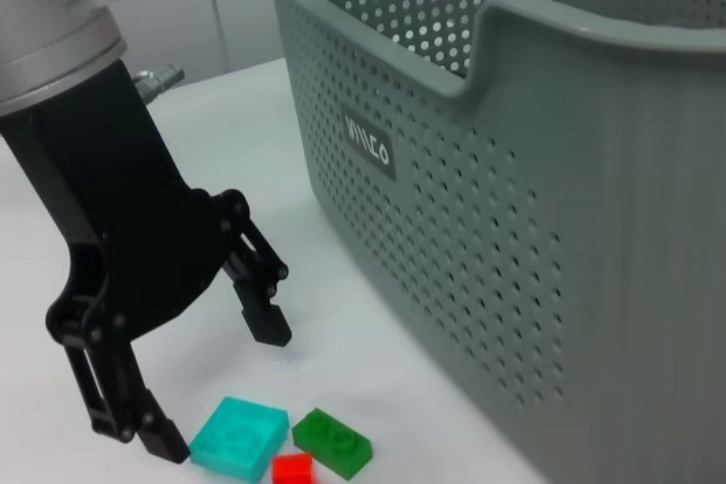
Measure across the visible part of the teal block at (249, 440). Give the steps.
Real size: about 3.3 cm
Edges: (203, 428), (279, 449)
Apparent size = sqrt((279 - 203)^2 + (449 - 428)^2) = 79 px
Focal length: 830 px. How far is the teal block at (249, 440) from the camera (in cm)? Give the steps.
Distance from the camera = focal length * real size / apparent size = 830 * 3.3 / 79 = 34.7 cm
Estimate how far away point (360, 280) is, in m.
0.443
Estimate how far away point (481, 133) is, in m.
0.266
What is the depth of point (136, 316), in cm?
29.3
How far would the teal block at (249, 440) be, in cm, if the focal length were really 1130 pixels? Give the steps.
Distance from the camera = focal length * real size / apparent size = 1130 * 3.3 / 79 = 47.2 cm
